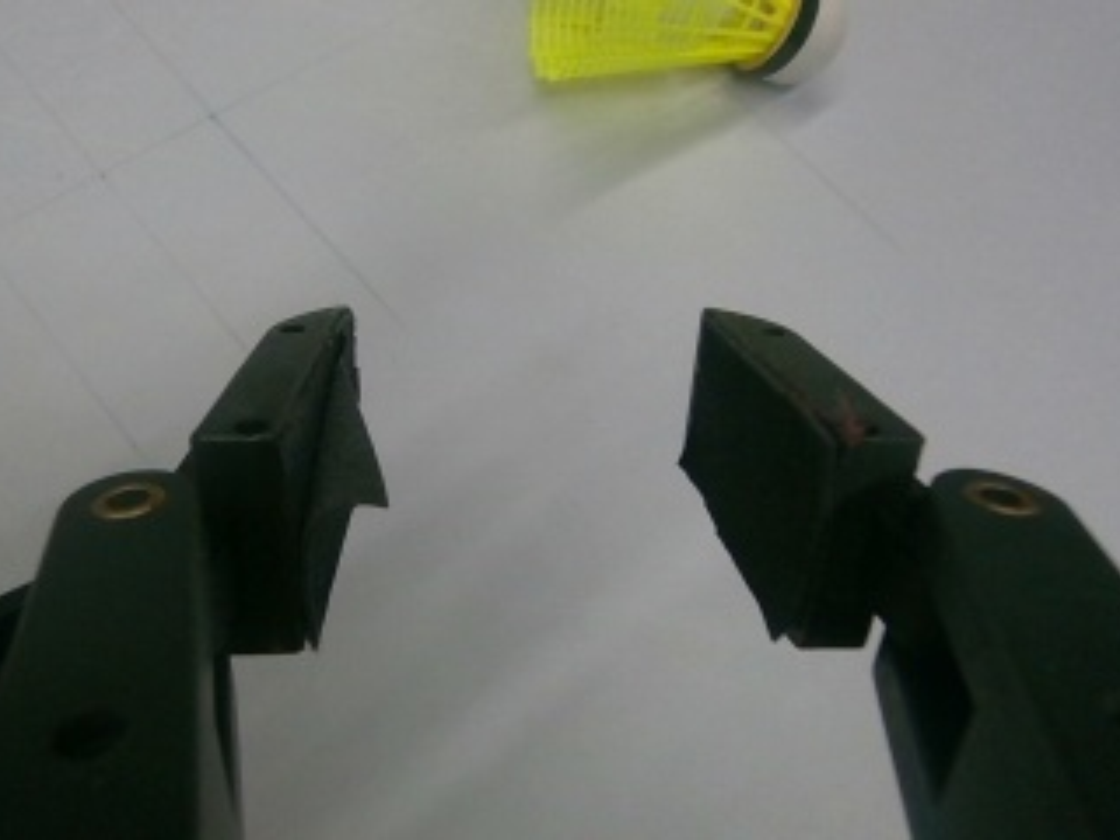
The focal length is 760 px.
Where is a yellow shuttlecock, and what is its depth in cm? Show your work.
Pixel: (596, 36)
Edge pixels: (533, 42), (838, 42)
Apparent size = 838 - 533 = 305 px
True size ≈ 8.0 cm
Distance = focal length × true size / apparent size = 760 × 8.0 / 305 = 19.9 cm
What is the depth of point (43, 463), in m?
0.152
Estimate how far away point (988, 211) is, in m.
0.213
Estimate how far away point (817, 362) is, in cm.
9.4
